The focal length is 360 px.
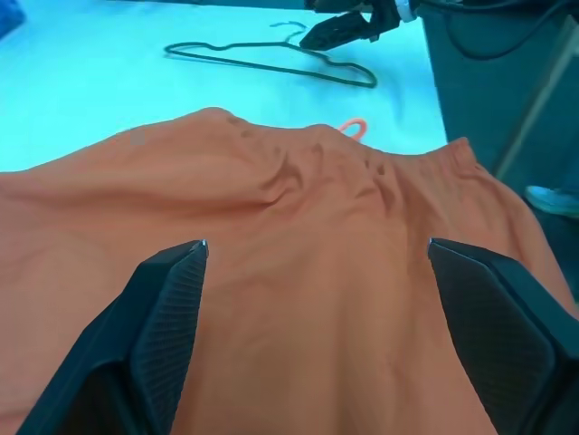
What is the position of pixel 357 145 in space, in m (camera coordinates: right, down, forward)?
(0.052, -0.058, 0.277)

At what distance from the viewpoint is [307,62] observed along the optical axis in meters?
0.449

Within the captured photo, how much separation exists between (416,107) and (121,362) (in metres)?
0.377

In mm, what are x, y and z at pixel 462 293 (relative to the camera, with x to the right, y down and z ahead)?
(42, 18, 86)

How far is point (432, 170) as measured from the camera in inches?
10.53

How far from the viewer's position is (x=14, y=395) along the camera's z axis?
0.515 ft

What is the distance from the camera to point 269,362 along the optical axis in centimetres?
16.6

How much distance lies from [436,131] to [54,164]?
320 millimetres

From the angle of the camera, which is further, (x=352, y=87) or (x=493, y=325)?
(x=352, y=87)

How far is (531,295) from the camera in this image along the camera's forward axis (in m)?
0.067

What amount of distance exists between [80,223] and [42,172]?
2.06 inches

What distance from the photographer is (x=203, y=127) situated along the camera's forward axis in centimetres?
27.3

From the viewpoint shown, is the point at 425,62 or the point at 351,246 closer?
the point at 351,246

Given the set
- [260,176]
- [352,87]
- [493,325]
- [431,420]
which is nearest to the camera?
[493,325]

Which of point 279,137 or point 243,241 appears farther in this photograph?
point 279,137

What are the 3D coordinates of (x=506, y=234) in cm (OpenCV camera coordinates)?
(14.0, 0.9, 23.0)

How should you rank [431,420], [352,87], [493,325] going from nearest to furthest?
[493,325] < [431,420] < [352,87]

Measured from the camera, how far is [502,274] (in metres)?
0.073

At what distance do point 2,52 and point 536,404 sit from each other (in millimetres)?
654

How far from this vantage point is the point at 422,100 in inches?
14.92

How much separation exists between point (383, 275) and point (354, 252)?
0.021 metres

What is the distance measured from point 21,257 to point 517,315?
0.776ft

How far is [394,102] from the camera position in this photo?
0.378 meters
